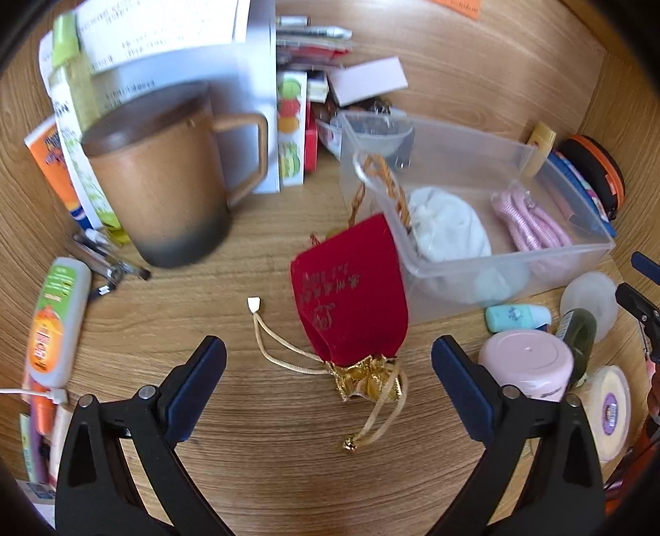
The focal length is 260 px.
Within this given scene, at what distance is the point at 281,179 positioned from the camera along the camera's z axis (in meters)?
0.222

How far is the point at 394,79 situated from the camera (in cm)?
18.9

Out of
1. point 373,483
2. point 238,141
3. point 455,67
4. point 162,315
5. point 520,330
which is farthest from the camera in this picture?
point 455,67

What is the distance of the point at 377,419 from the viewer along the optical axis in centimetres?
12.2

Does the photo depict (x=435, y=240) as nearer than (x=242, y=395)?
No

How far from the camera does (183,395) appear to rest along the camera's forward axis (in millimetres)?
66

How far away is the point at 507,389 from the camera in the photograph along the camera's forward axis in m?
0.063

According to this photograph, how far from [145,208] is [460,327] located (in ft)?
0.689

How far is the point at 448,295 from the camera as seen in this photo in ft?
0.434

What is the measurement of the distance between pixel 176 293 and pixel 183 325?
2.7cm

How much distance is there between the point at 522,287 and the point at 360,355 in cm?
13.5

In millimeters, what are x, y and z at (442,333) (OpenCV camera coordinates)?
(74, 43, 156)

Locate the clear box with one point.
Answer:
(508, 263)

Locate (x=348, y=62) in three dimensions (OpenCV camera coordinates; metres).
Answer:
(0.021, -0.230, 0.222)

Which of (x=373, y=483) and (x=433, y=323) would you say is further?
(x=433, y=323)

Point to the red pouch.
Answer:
[351, 288]

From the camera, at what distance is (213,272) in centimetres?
16.8

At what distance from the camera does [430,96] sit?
0.867 feet

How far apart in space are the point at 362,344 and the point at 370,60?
0.294 metres
